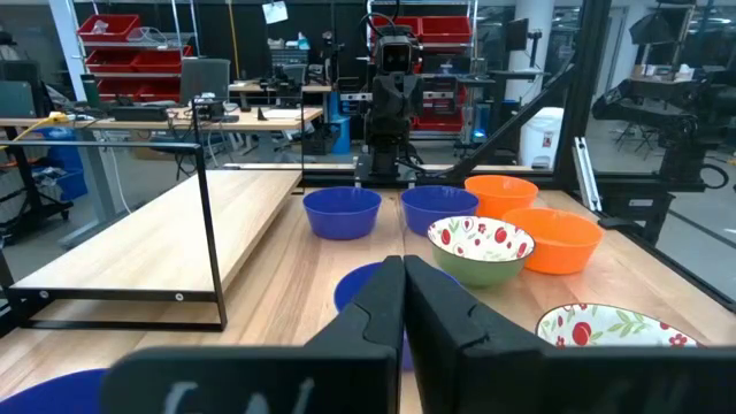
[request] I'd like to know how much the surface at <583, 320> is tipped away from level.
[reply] 61°
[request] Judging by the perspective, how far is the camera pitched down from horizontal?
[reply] 20°
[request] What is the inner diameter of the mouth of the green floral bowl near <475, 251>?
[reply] 11.4cm
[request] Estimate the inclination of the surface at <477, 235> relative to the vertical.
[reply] 22°
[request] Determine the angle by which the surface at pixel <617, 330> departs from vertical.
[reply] 26°
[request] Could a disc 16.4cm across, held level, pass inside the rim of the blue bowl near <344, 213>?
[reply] no
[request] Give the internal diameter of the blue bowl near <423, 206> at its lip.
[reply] 10.9cm
